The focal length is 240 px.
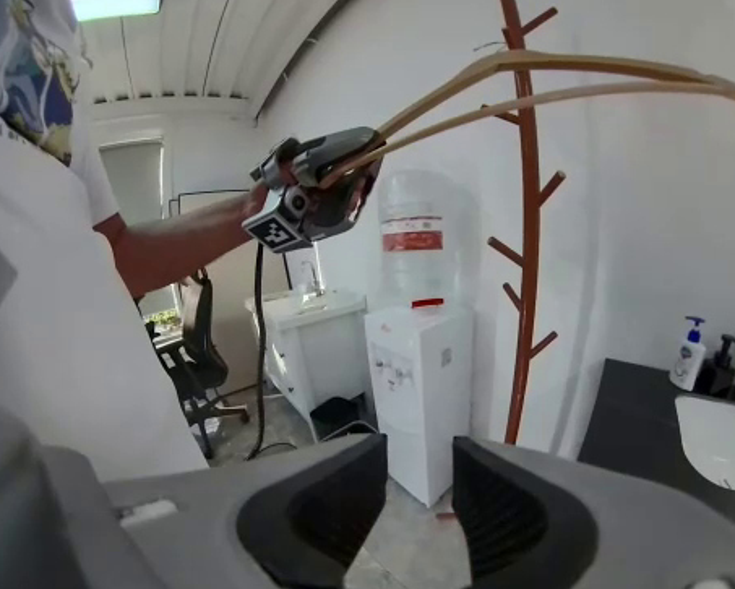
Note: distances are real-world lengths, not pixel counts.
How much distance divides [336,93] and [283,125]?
1030 millimetres

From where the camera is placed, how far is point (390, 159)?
1.054m

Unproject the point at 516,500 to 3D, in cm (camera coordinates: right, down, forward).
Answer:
(4.2, 6.2, 5.0)

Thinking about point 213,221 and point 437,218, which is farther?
point 437,218

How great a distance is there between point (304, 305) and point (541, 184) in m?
1.302

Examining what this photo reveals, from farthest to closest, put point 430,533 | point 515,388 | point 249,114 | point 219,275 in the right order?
1. point 249,114
2. point 219,275
3. point 430,533
4. point 515,388

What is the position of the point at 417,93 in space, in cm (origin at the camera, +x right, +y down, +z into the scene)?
(16.9, -84.4, 85.8)

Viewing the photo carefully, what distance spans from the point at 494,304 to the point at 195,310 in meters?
1.786

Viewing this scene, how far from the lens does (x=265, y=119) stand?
2.557 m

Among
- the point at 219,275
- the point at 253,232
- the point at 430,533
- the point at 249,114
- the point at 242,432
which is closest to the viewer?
the point at 253,232

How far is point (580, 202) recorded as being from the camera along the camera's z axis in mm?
484

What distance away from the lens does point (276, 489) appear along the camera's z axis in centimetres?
6.1

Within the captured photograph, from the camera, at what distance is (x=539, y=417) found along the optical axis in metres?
0.660

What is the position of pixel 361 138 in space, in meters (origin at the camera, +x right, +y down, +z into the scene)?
(-0.013, -0.173, 0.253)

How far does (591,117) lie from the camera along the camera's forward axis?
1.323ft

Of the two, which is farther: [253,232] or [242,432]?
[242,432]

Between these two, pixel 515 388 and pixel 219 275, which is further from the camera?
pixel 219 275

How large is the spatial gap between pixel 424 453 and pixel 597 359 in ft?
2.175

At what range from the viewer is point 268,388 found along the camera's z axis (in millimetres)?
2096

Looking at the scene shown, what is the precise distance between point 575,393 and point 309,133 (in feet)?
7.143

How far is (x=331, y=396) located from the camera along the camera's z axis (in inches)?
53.41

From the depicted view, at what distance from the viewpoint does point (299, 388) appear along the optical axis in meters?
1.280

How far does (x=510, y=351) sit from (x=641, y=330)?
16.76 inches
